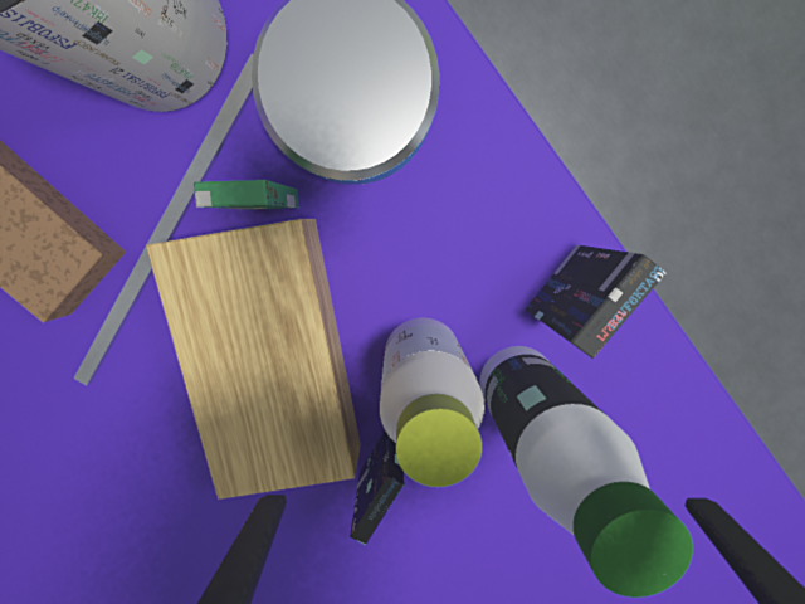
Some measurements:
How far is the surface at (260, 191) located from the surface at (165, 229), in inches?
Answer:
3.5 in.
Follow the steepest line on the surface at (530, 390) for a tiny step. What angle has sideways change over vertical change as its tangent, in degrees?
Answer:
0°.
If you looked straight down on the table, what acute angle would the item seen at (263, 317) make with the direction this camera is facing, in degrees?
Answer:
6°.
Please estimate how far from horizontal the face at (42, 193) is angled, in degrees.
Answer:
89°.
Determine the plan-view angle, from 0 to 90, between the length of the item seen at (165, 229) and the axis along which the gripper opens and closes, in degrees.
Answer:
56°.
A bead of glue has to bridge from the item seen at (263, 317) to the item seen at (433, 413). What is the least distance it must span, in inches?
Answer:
1.0 in.
